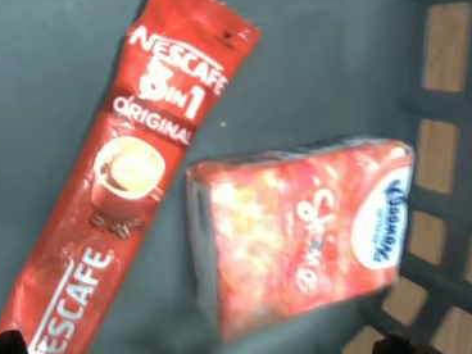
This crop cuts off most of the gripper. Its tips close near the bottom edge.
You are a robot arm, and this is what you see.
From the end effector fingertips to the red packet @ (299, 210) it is 2.1 in.
